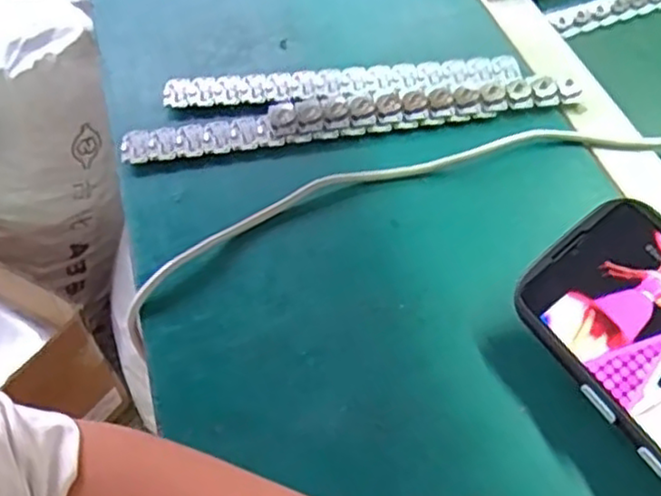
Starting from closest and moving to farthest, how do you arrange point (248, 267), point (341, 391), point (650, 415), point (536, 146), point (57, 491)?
1. point (57, 491)
2. point (650, 415)
3. point (341, 391)
4. point (248, 267)
5. point (536, 146)

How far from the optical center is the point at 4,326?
3.304 feet

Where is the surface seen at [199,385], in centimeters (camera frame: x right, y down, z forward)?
(-6.9, 7.3, 36.3)

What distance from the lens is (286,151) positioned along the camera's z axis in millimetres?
464

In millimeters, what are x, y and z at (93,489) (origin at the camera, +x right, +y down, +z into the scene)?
(-88, 90, 257)

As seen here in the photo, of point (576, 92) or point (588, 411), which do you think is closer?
point (588, 411)

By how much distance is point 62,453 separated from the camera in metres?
0.267

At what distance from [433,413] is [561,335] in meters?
0.076

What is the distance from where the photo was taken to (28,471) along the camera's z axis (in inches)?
10.11

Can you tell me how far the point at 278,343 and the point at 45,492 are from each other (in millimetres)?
149

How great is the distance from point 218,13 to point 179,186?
19.9cm

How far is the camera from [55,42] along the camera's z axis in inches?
33.87

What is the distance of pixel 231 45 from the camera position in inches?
21.40

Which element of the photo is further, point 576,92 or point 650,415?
point 576,92

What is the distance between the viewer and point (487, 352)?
366 millimetres

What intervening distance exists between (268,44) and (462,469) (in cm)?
35.4

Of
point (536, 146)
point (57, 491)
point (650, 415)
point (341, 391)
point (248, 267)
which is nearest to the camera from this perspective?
point (57, 491)

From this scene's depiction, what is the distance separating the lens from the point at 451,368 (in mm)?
362

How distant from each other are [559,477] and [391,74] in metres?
0.305

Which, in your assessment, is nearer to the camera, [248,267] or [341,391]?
[341,391]

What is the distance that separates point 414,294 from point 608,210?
0.112m

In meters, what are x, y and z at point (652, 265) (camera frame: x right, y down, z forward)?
(0.157, 0.008, 0.330)

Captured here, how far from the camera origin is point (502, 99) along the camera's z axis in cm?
47.6
